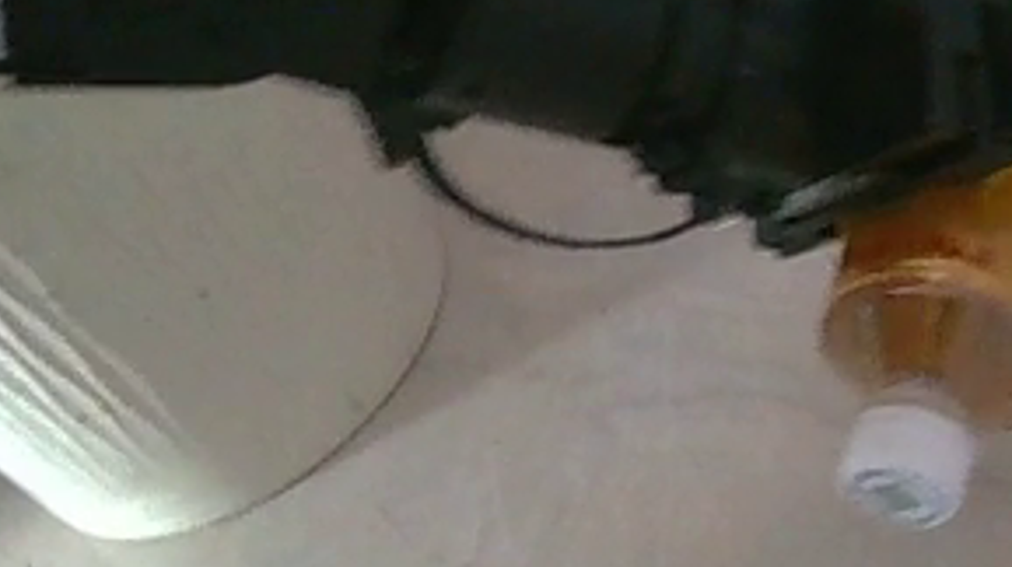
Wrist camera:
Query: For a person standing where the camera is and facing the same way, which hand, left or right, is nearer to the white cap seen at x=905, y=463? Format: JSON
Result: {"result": "right"}
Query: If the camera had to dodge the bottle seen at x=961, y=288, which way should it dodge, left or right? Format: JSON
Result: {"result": "left"}
